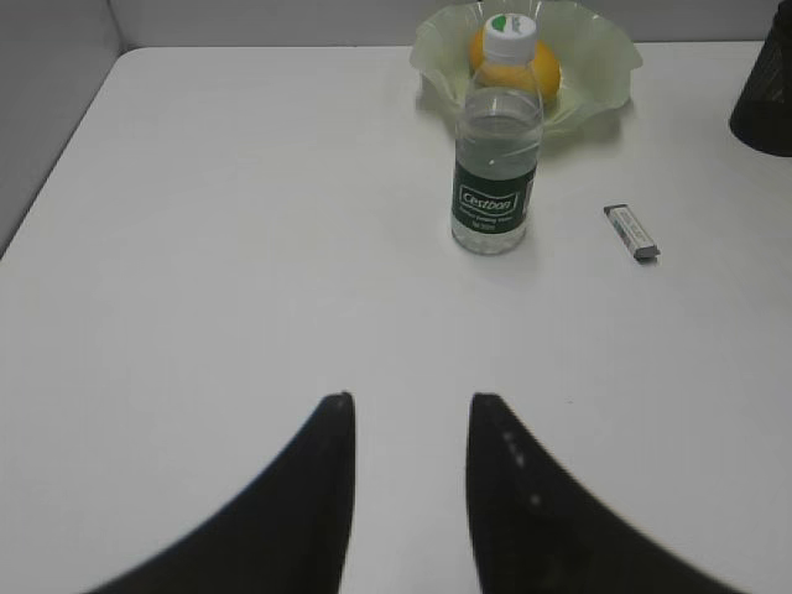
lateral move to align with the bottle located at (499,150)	Right: 2.5 inches.
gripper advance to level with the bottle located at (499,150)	12.0 inches.
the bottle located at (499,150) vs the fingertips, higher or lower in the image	Higher.
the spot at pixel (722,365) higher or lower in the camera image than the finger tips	Higher.
